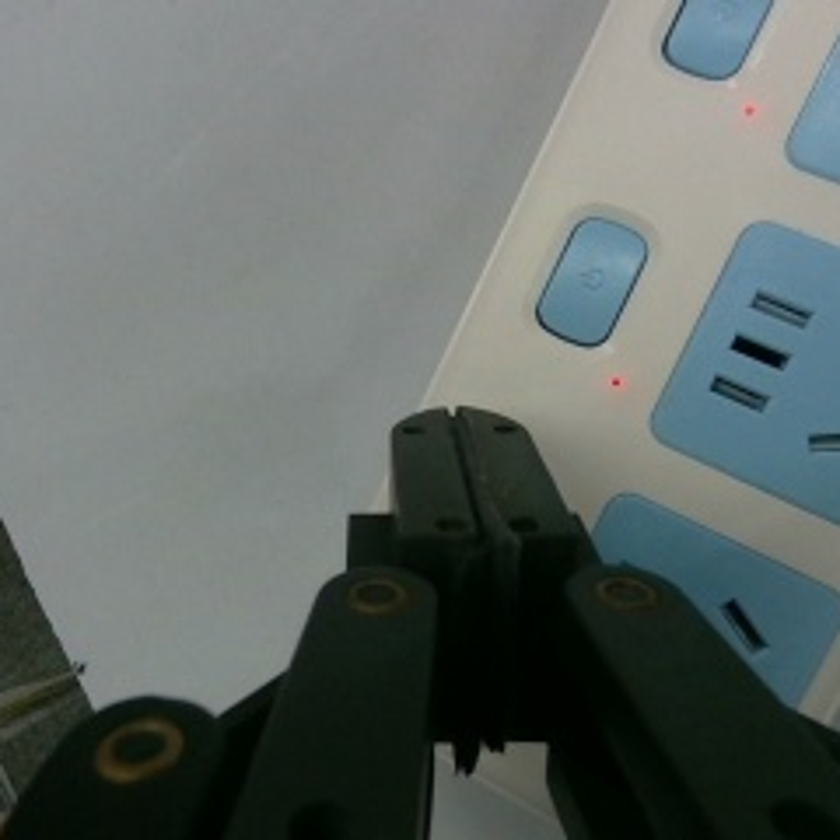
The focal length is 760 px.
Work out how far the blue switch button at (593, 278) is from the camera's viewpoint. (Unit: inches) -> Around 4.4 in.
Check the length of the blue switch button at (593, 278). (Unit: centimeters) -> Around 1.8 cm.
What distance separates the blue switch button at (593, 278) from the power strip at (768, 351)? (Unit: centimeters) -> Around 2.6 cm.
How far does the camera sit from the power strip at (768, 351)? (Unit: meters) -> Around 0.105 m.
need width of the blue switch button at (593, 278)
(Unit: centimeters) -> Around 1.1 cm.
